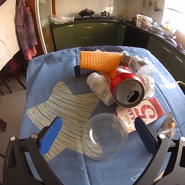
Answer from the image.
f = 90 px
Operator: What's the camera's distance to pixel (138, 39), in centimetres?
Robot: Approx. 97.0 centimetres.
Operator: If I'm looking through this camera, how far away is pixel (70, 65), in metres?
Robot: Approx. 0.318 metres.
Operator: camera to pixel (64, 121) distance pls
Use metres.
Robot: Approx. 0.187 metres.
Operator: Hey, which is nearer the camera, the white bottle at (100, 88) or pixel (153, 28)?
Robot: The white bottle at (100, 88).
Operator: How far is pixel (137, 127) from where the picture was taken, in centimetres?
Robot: Approx. 9.5 centimetres.
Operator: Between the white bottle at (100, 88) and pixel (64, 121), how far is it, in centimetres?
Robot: Approx. 11.0 centimetres.
